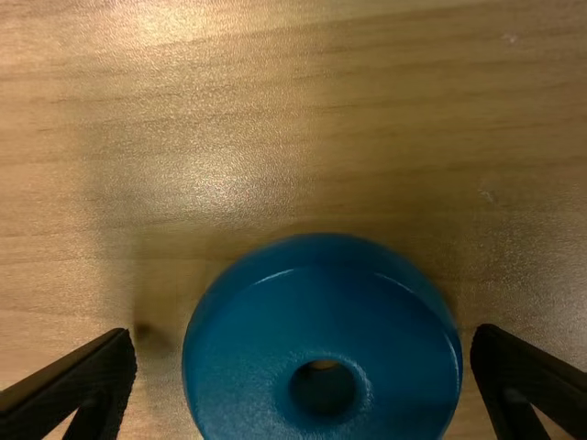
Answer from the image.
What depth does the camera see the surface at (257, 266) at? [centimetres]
About 7.8 cm.

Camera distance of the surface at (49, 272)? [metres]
About 0.092 m from the camera.

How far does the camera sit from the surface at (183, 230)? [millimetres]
89 mm.

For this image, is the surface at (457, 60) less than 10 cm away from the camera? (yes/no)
yes

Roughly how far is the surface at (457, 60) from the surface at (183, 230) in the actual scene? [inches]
The distance is about 3.0 in.

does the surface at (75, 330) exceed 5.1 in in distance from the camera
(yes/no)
no

